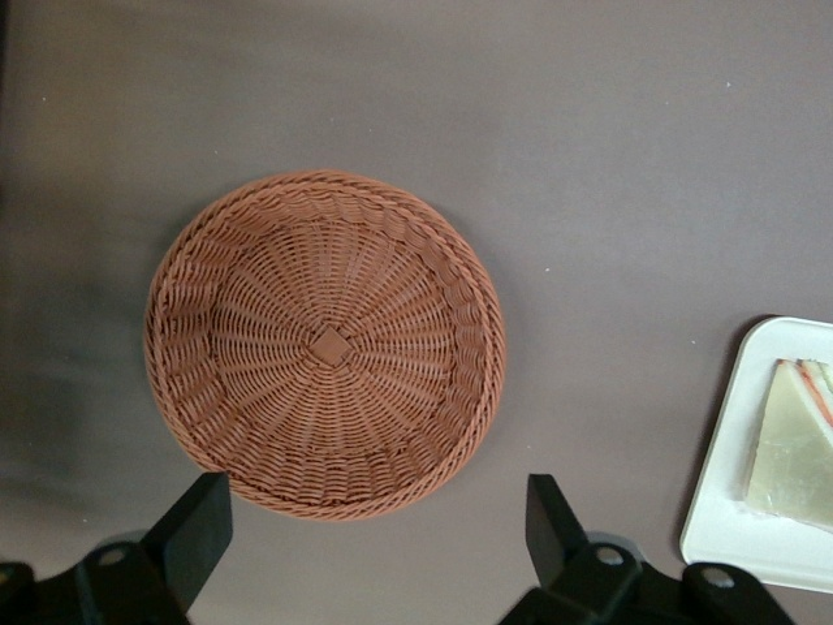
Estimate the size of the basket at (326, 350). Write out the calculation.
Real span ≈ 29.2 cm
Edge pixels: (145, 345), (504, 345)
Span in pixels = 504 − 145 = 359 px
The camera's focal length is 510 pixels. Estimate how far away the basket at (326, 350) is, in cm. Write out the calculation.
Distance = focal length × real span ÷ span in pixels = 510 × 29.2 ÷ 359 = 41.5 cm
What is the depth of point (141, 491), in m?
0.495
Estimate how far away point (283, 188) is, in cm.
37.7
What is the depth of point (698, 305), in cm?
45.0
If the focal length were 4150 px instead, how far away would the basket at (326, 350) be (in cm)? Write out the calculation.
Distance = focal length × real span ÷ span in pixels = 4150 × 29.2 ÷ 359 = 337.5 cm
